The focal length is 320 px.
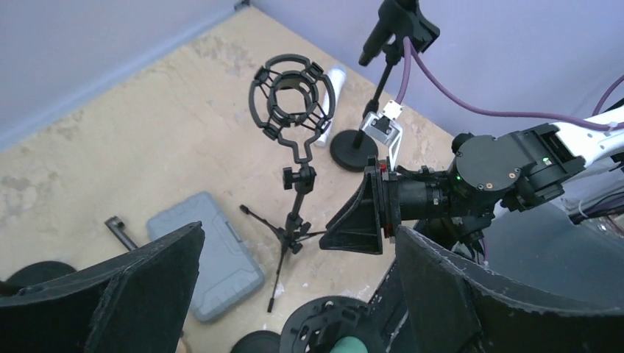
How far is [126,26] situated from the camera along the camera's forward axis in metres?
0.667

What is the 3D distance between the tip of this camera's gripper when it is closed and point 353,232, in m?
0.237

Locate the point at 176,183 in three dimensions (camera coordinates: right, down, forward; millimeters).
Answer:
(-272, 8, 612)

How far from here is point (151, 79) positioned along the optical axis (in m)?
0.719

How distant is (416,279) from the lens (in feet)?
0.384

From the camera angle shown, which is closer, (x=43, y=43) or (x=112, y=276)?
(x=112, y=276)

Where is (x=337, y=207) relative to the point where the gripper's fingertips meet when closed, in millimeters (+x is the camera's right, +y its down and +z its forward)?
(50, 34, 499)

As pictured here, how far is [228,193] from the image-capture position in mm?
621

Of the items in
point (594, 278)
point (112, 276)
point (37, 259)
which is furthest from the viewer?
point (594, 278)

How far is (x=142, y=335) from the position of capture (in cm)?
9.2

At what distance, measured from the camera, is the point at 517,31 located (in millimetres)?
587

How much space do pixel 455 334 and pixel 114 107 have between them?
0.773 metres

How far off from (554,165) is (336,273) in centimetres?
38.0

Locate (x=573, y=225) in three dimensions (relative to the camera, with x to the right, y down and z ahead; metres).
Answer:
(0.598, 0.107, 0.727)

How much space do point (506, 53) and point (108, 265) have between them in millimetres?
742

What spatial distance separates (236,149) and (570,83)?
2.188ft

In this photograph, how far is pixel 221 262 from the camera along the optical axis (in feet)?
1.674

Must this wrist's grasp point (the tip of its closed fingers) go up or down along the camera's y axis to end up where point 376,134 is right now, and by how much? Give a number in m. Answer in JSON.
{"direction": "up", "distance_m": 0.077}

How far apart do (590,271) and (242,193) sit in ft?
2.499

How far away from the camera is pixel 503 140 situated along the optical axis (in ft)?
0.971

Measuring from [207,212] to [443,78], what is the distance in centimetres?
60.4

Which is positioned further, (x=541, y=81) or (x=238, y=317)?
(x=541, y=81)

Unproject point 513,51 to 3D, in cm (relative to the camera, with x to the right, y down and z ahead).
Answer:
(38.6, -25.1, 61.2)

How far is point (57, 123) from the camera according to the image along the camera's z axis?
0.627 meters

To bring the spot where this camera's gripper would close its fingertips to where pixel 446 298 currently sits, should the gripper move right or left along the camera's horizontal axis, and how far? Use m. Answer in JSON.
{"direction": "right", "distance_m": 0.046}

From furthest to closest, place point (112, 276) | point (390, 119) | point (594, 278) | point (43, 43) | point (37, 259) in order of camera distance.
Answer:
point (594, 278), point (43, 43), point (37, 259), point (390, 119), point (112, 276)

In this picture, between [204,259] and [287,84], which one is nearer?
[287,84]
